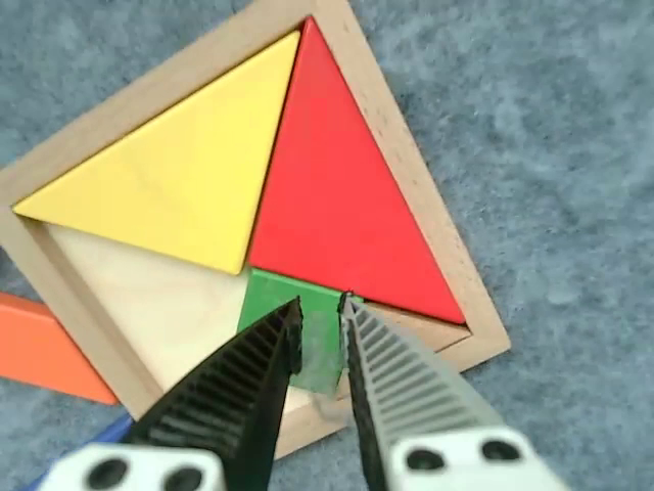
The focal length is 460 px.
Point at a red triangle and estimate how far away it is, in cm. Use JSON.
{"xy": [336, 195], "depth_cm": 13.1}
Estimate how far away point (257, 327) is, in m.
0.113
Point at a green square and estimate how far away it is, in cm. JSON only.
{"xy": [267, 300], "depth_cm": 14.1}
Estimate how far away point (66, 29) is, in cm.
13.0
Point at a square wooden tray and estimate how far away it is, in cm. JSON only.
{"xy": [407, 136], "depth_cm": 12.6}
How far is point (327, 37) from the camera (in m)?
0.120
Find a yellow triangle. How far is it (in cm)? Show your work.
Pixel: (175, 173)
Edges: (154, 118), (243, 263)
Apparent size = sqrt((243 - 154)^2 + (263 - 118)^2) = 170 px
Real size: about 4.7 cm
Distance = focal length * real size / apparent size = 460 * 4.7 / 170 = 12.7 cm
